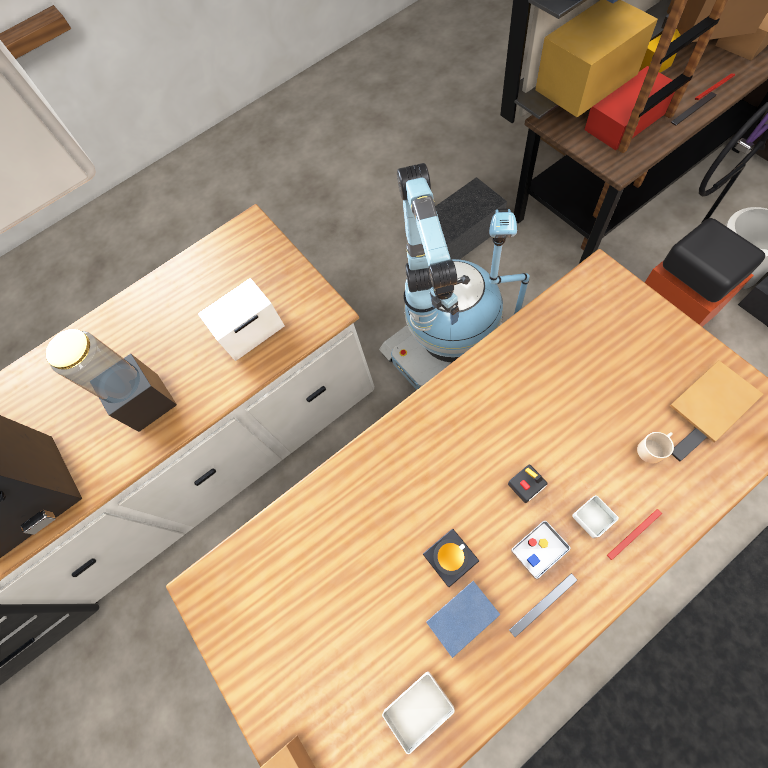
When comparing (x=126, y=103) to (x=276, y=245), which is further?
(x=126, y=103)

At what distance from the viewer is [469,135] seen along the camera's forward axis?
3949 mm

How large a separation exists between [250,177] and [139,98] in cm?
96.6

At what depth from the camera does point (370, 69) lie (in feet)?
14.419

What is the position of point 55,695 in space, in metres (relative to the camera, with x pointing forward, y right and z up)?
(2.678, -1.761, -1.670)

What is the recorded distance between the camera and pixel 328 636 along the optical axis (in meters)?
1.795

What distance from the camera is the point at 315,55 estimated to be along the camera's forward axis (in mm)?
4461

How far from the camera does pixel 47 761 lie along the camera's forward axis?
8.397 feet

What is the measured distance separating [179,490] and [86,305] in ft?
6.728

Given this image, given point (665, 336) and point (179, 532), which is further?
point (179, 532)

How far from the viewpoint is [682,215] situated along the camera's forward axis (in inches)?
135.00

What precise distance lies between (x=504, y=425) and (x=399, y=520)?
56.8 centimetres

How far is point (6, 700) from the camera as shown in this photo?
2696mm

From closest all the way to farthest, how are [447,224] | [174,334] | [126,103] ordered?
[174,334]
[447,224]
[126,103]

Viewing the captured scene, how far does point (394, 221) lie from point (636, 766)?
3.434m

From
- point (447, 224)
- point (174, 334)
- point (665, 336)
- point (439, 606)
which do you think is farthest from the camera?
point (447, 224)

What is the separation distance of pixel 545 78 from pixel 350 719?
302.7 centimetres

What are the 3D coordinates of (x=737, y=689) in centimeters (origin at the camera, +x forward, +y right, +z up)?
(233.4, 165.1, -142.7)

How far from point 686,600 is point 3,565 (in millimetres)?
3140

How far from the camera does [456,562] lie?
181.1cm

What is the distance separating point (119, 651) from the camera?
2729 millimetres

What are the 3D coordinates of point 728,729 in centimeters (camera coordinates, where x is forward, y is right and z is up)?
(227.9, 157.2, -157.6)

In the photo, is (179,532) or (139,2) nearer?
(179,532)
